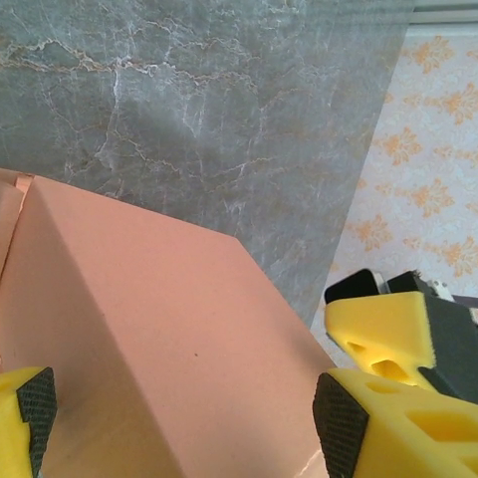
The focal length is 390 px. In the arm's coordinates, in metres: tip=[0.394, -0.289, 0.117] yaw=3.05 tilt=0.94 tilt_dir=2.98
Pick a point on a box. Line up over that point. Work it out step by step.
Box: pixel (156, 329)
Spot straight below the gripper: (186, 384)
Error right in the picture ≈ 0.009 m, ignoring height (the point only appears left of the landing spot because of the viewpoint)
Error up in the picture ≈ 0.004 m
Picture right, in the arm's axes = (cos(yaw), sin(yaw)) = (cos(3.05), sin(3.05)) = (-0.996, 0.091)
Picture up, in the arm's axes = (-sin(yaw), cos(yaw)) = (-0.091, -0.996)
Move = error right × picture right + error up × picture up = 0.009 × (-0.996, 0.091) + 0.004 × (-0.091, -0.996) = (-0.009, -0.003) m
Goal = tip + move = (0.394, -0.289) + (-0.009, -0.003) = (0.385, -0.292) m
Length of the move = √((-0.009)² + (-0.003)²) = 0.009 m
Lined up already (within 0.02 m)? 0.009 < 0.02, so yes
